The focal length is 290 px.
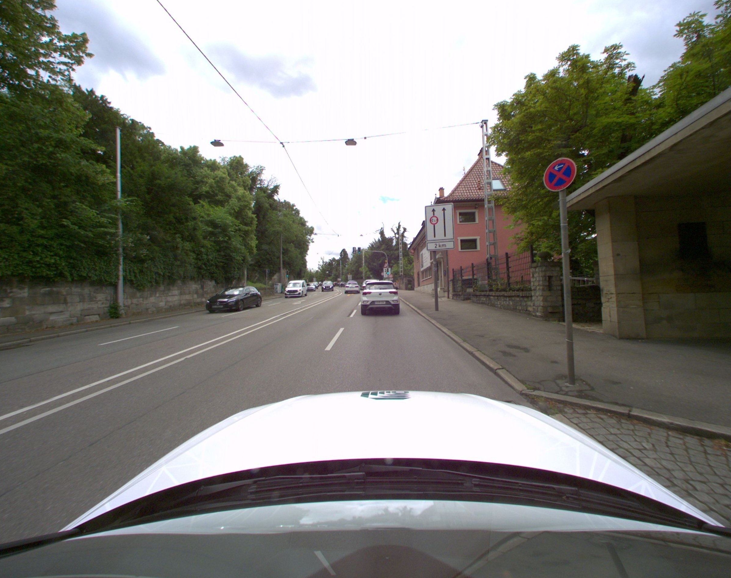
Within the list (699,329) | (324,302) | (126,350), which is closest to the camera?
(699,329)

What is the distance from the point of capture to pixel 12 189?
10274 mm

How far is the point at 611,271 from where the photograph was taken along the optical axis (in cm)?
599

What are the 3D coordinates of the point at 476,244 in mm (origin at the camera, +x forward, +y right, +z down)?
(19909, 7719, -3059)

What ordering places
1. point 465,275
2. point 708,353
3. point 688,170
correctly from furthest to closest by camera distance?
point 465,275
point 688,170
point 708,353

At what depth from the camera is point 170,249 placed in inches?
709

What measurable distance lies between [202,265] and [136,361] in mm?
16076

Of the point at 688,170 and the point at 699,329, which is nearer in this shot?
the point at 688,170

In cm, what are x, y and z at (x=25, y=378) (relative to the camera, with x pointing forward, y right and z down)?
(534, -572, 149)

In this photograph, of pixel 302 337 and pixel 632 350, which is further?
pixel 302 337

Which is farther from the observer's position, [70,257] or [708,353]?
[70,257]

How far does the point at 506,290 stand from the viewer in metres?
11.4

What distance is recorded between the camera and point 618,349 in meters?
5.07

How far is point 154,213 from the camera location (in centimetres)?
1661

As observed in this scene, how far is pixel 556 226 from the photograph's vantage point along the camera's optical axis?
7.97 m

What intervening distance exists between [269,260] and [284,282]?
423 centimetres

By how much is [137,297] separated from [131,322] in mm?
2938

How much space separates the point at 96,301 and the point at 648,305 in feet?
62.5

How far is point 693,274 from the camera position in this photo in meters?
5.85

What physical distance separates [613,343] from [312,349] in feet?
20.0

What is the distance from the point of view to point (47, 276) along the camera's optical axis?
1123 centimetres

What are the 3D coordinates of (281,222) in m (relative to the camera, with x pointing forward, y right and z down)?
(47.76, -13.32, -10.58)

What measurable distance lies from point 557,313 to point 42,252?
57.6 ft
